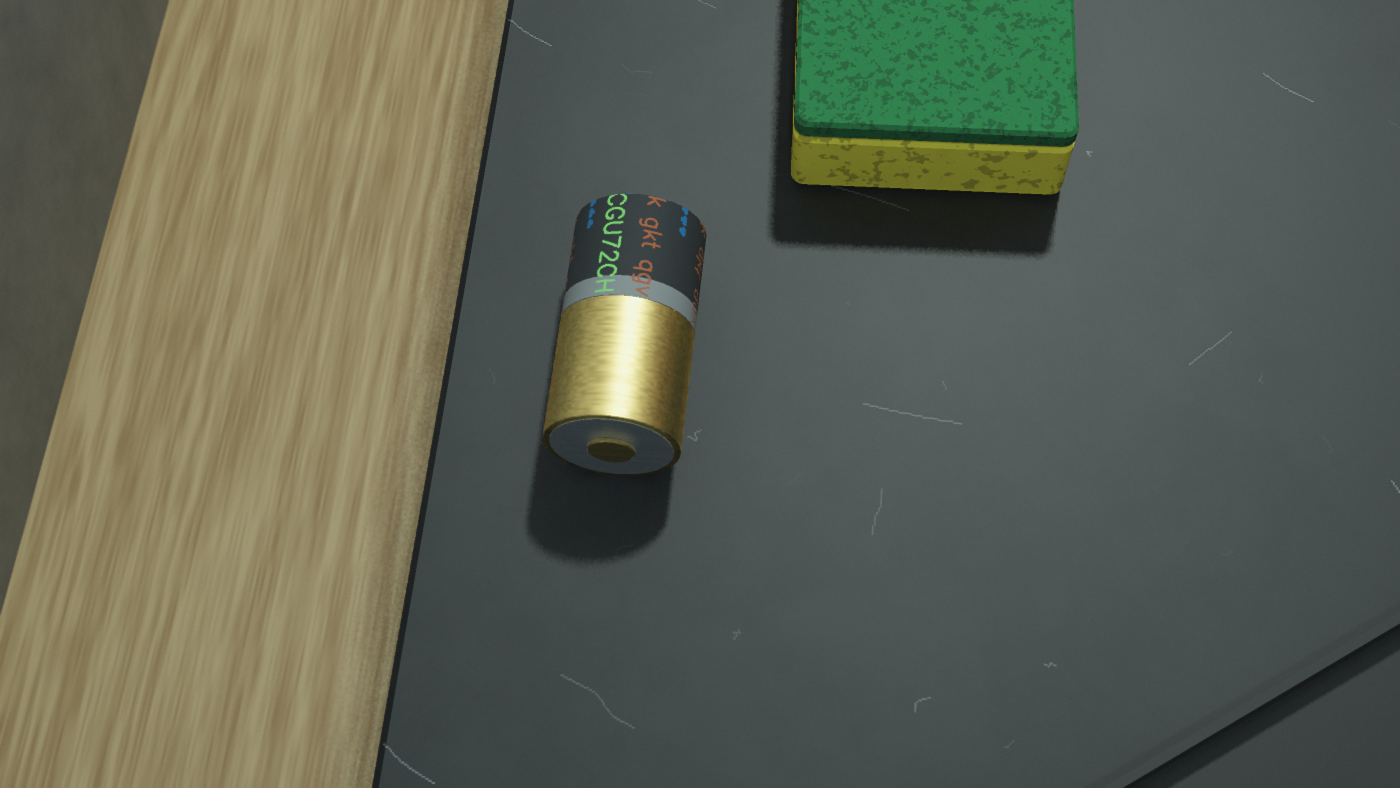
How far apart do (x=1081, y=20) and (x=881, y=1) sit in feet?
0.220

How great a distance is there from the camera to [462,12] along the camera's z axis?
4.303 feet

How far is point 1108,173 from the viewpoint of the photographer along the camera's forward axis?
0.511 metres

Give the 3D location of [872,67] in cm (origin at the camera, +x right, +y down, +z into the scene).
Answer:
(4.4, -8.3, 49.2)

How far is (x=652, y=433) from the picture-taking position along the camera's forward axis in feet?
1.470

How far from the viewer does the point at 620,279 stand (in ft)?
1.506

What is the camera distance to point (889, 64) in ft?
1.614

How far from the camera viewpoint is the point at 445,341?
47.09 inches

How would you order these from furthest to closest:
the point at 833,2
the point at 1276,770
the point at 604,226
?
the point at 833,2, the point at 604,226, the point at 1276,770

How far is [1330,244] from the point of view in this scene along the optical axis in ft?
1.643

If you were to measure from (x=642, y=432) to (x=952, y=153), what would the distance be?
113mm

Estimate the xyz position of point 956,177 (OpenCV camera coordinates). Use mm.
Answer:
(67, -56, 501)

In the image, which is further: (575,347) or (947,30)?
(947,30)

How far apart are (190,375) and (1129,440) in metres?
0.825

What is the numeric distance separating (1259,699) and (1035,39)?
6.90 inches

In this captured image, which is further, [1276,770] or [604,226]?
[604,226]

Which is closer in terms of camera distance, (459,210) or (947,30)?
(947,30)

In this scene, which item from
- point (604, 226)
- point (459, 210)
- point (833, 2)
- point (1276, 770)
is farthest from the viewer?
point (459, 210)

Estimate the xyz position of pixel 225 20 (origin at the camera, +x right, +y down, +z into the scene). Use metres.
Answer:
(-0.322, -0.253, 1.309)

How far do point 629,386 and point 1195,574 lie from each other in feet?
0.466

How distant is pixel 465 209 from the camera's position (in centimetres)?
124.0

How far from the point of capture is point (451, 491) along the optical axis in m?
0.470

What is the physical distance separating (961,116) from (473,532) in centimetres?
15.9
